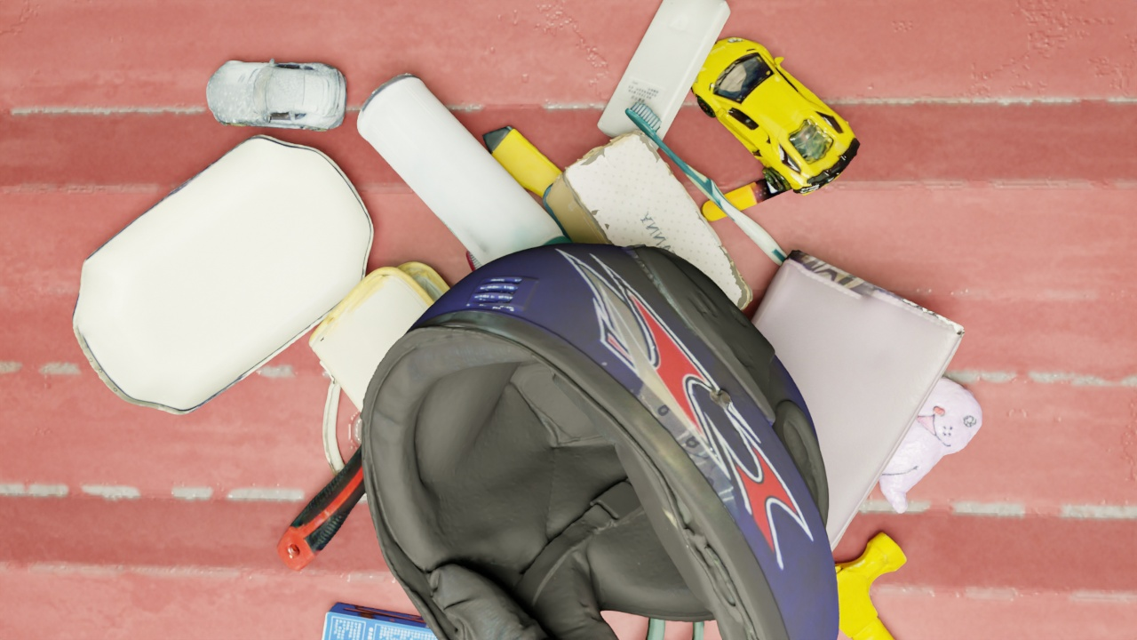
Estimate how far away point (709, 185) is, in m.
0.643
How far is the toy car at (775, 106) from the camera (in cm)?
65.2
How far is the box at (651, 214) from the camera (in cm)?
64.1
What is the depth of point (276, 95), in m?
0.667
